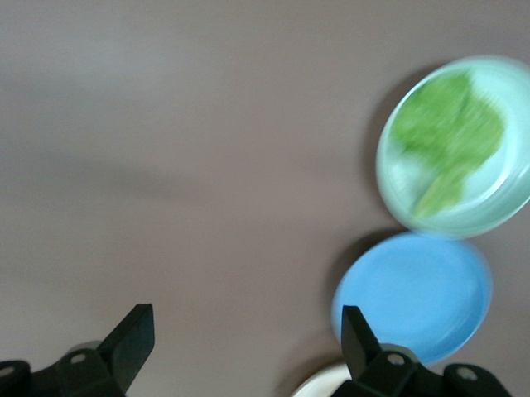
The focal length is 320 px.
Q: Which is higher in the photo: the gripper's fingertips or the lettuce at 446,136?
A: The lettuce at 446,136.
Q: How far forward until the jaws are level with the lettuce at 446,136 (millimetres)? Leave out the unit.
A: 212
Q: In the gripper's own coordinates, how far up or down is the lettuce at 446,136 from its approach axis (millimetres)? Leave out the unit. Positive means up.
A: 119
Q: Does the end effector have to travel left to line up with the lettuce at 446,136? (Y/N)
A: N.
